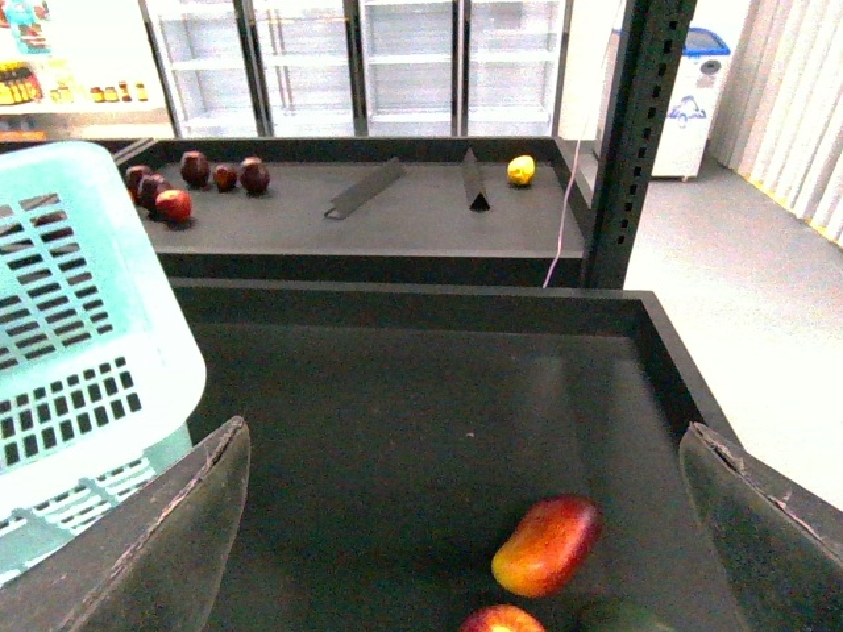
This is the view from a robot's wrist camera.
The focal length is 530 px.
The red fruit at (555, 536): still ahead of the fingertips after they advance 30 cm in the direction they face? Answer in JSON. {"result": false}
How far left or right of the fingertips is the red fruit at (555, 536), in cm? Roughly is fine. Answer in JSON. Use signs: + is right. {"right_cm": 11}
